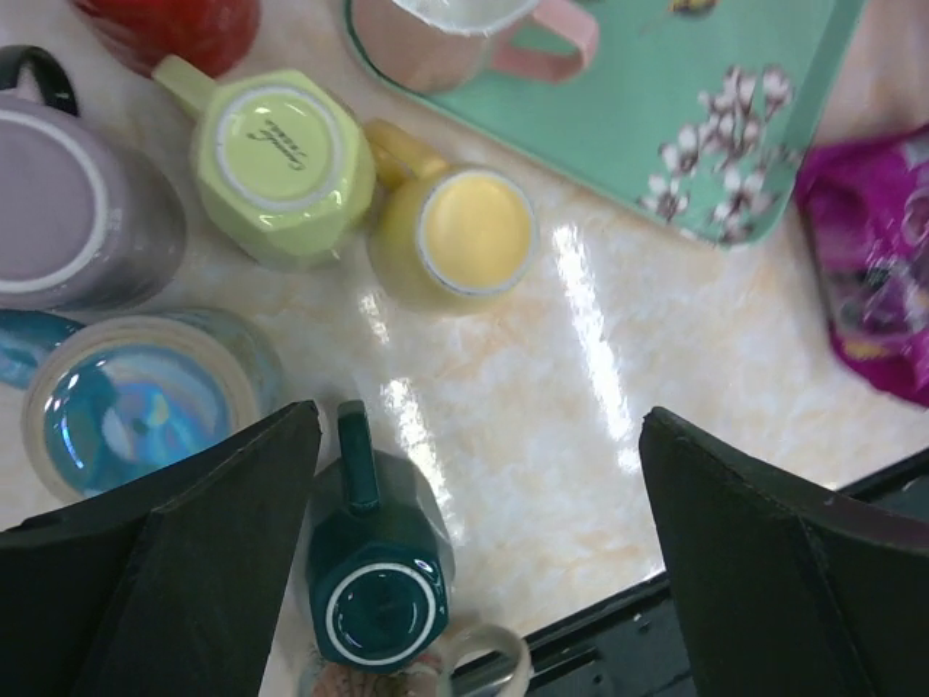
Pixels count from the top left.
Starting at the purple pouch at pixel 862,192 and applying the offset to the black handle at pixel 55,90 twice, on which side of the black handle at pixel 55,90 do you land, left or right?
left
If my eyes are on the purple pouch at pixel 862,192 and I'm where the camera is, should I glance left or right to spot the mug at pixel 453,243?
left
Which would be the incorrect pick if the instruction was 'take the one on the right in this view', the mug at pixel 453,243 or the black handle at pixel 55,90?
the black handle
